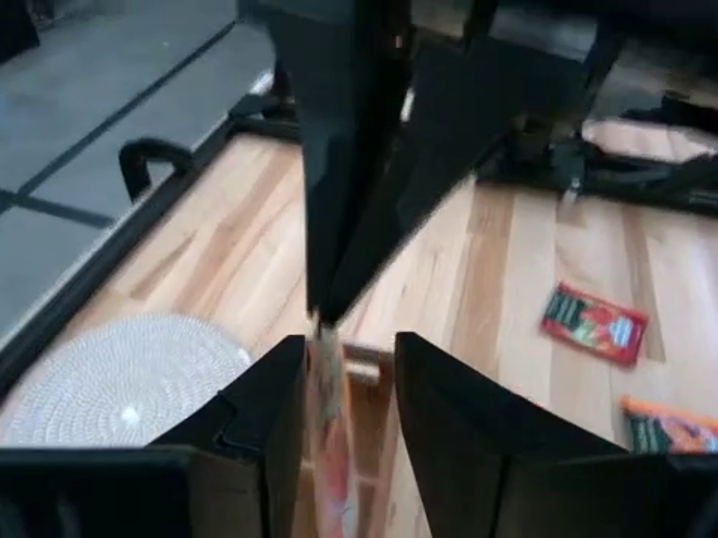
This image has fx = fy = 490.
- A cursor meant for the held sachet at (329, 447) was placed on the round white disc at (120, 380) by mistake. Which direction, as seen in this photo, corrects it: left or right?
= right
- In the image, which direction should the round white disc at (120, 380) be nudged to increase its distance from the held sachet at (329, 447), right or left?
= left
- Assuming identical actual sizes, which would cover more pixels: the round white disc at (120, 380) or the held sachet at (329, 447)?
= the held sachet
